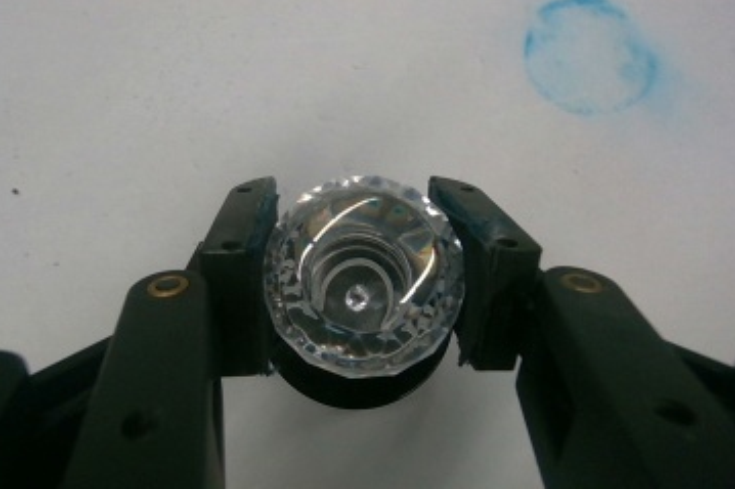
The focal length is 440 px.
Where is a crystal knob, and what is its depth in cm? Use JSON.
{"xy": [363, 283], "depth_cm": 9.5}
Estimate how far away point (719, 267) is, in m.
0.137
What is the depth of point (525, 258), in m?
0.082
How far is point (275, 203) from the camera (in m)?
0.108
